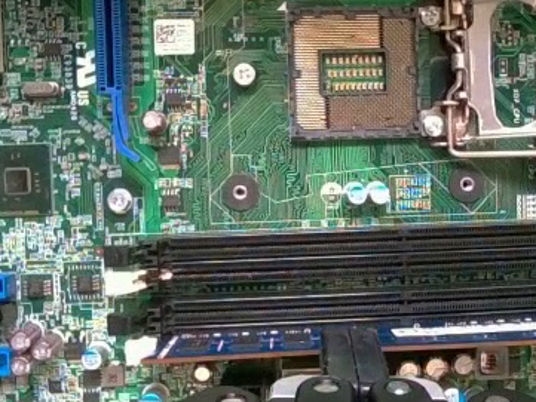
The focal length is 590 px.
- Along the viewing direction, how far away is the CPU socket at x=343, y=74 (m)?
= 0.191
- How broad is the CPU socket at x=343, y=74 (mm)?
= 41
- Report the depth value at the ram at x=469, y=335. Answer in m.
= 0.175
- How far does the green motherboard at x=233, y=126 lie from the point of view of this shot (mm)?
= 191
